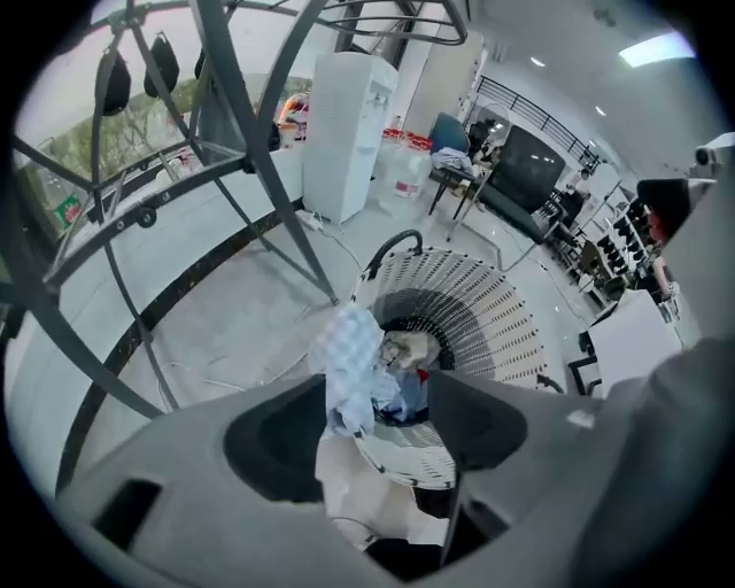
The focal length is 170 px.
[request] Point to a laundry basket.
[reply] <482, 310>
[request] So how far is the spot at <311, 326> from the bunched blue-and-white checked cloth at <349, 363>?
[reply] 17.6 inches.
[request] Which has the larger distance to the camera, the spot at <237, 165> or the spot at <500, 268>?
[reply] The spot at <500, 268>.
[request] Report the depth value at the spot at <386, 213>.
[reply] 45.9 inches.
